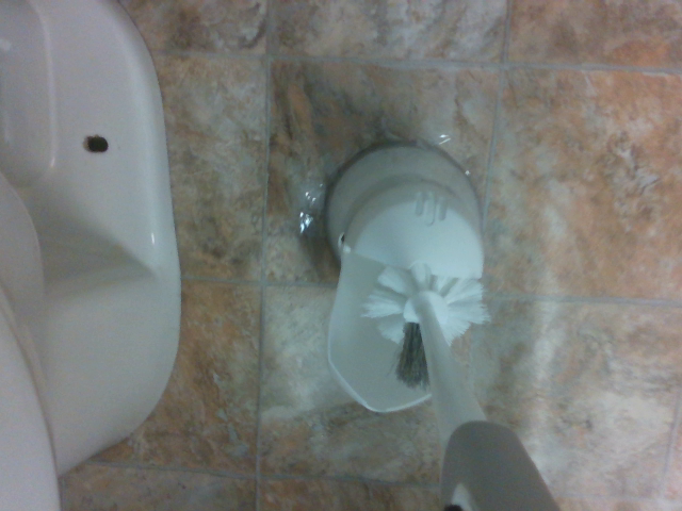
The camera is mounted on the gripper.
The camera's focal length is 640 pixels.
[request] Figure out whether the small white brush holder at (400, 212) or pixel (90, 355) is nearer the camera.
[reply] Should be the small white brush holder at (400, 212).
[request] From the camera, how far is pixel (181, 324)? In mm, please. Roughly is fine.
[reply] 604 millimetres, roughly.
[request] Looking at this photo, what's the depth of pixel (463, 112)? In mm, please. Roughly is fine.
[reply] Close to 547 millimetres.
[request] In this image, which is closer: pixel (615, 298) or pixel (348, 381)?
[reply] Pixel (348, 381) is closer.
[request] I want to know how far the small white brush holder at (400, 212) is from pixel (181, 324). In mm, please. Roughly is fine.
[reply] I get 283 millimetres.
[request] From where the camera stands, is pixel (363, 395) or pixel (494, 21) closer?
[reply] Pixel (363, 395) is in front.
